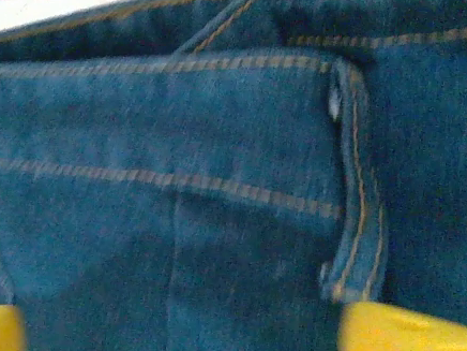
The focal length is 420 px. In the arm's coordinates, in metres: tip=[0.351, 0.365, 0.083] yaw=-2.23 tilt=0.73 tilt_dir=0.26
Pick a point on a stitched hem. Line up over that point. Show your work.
Stitched hem: at (241, 190)
Spot straight below the gripper: (249, 286)
Offset right in the image ≈ -0.002 m
Offset up in the image ≈ 0.027 m
Image right, in the arm's axes = (cos(yaw), sin(yaw)) = (cos(-2.23), sin(-2.23)) = (-0.612, -0.790)
Image up, in the arm's axes = (-sin(yaw), cos(yaw)) = (0.790, -0.612)
Move = offset right × image right + offset up × image up = -0.002 × (-0.612, -0.790) + 0.027 × (0.790, -0.612) = (0.023, -0.015) m
New position = tip + move = (0.351, 0.365) + (0.023, -0.015) = (0.374, 0.350) m
Distance to move = √(0.023² + (-0.015)²) = 0.027 m
Lined up before moving (within 0.02 m)? 0.027 ≥ 0.02, so no
